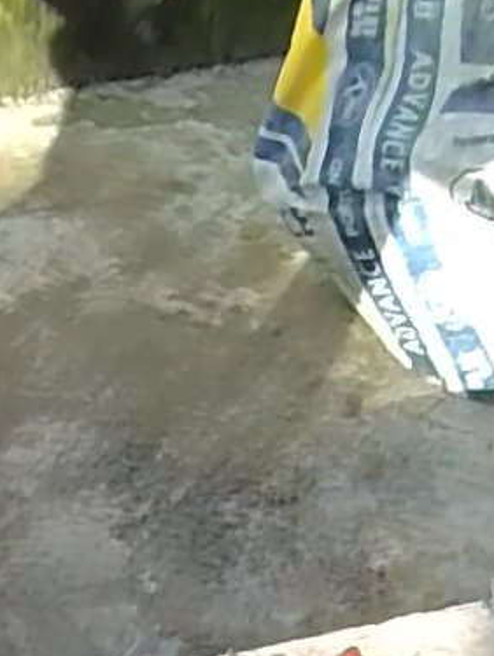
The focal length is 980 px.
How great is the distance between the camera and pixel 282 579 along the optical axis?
77.7cm

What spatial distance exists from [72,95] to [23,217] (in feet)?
1.24

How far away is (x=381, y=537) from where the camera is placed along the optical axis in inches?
32.33

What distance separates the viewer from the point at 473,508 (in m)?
0.86

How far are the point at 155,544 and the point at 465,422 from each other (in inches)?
13.68

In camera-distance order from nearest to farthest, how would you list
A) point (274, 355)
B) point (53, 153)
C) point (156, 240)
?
point (274, 355)
point (156, 240)
point (53, 153)

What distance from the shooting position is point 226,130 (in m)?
1.50

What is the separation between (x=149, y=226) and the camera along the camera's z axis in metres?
1.25

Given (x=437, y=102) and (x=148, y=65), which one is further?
(x=148, y=65)

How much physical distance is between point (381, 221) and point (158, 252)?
0.33 m

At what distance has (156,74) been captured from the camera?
164.6cm

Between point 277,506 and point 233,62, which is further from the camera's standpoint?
point 233,62

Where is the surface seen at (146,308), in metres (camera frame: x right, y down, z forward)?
(-0.112, -0.021, 1.100)

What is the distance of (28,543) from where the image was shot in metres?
0.79

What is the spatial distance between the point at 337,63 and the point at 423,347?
0.29m

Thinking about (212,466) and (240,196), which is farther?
(240,196)

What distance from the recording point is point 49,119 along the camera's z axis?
1.47 m

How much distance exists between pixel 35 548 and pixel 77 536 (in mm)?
35

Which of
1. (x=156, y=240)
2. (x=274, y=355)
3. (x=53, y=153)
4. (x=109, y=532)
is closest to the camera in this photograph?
(x=109, y=532)

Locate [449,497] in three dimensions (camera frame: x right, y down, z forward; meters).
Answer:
(0.183, 0.154, 0.870)

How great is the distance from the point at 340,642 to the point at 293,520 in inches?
14.19

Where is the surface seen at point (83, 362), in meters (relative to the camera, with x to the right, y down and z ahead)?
(-0.167, 0.036, 1.003)

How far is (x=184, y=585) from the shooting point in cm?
76.0
